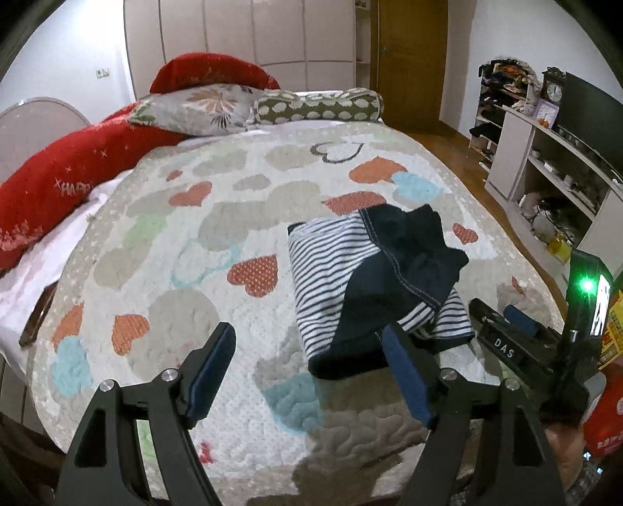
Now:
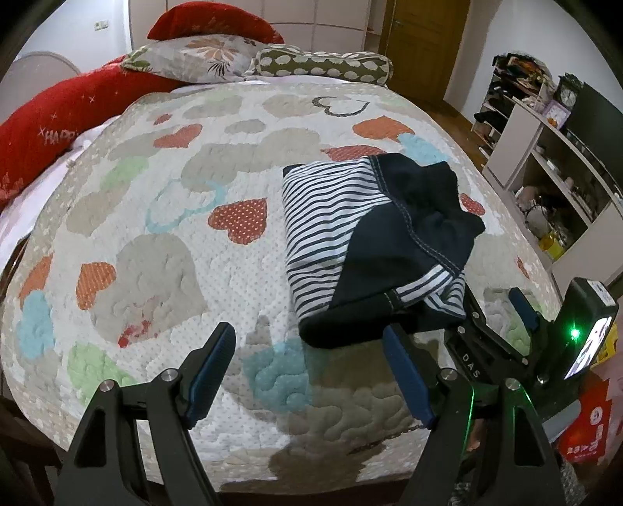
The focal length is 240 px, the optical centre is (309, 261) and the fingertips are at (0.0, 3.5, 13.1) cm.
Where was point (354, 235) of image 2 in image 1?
[349, 285]
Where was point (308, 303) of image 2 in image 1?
[314, 344]
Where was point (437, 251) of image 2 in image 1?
[422, 290]
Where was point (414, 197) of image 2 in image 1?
[402, 242]
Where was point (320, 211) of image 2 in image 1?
[320, 268]
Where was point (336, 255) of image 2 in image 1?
[335, 304]
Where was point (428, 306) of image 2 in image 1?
[416, 337]
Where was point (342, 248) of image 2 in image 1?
[340, 298]
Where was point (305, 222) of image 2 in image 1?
[308, 277]
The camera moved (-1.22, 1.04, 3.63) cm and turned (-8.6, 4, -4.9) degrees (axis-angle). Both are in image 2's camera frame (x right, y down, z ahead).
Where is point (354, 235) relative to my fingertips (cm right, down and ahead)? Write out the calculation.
In image 1: (349, 285)
Lens distortion: small
Corrected for the turn = (349, 285) rotated by (8.6, -4, 4.9) degrees = (331, 251)
Shift in x = 331 - 354 = -23 px
Pixels from centre = 331 - 309 = 22 px
Depth = (focal length × move right - pixels from centre × move ahead) / shift = (240 × (-1.22) - 22 × 3.63) / (-23) = (-292.8 - 79.86) / (-23) = -372.66 / (-23) = 16.2 cm
Right of the camera = (x - centre x) × depth / focal length = (354 - 309) × 16.2 / 240 = 3.0 cm
Down from the camera = (y - centre y) × depth / focal length = (235 - 261) × 16.2 / 240 = -1.8 cm
From the fingertips = (right, down, depth) - fingertips = (3.0, -1.8, 16.2) - (0.0, 3.5, 13.1) = (3.0, -5.3, 3.1) cm
Would closing now pinch that exact spot? no
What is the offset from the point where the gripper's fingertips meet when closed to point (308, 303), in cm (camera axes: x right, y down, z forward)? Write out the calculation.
In image 1: (314, 344)
Lens distortion: small
Corrected for the turn = (314, 344) rotated by (8.6, -4, 4.9) degrees = (292, 305)
Shift in x = 292 - 308 = -16 px
Pixels from centre = 292 - 309 = -17 px
Depth = (focal length × move right - pixels from centre × move ahead) / shift = (240 × (-1.22) - (-17) × 3.63) / (-16) = (-292.8 - (-61.71)) / (-16) = -231.09 / (-16) = 14.4 cm
Right of the camera = (x - centre x) × depth / focal length = (308 - 309) × 14.4 / 240 = -0.1 cm
Down from the camera = (y - centre y) × depth / focal length = (303 - 261) × 14.4 / 240 = 2.5 cm
From the fingertips = (right, down, depth) - fingertips = (-0.1, 2.5, 14.4) - (0.0, 3.5, 13.1) = (-0.1, -1.0, 1.3) cm
Would closing now pinch that exact spot? no
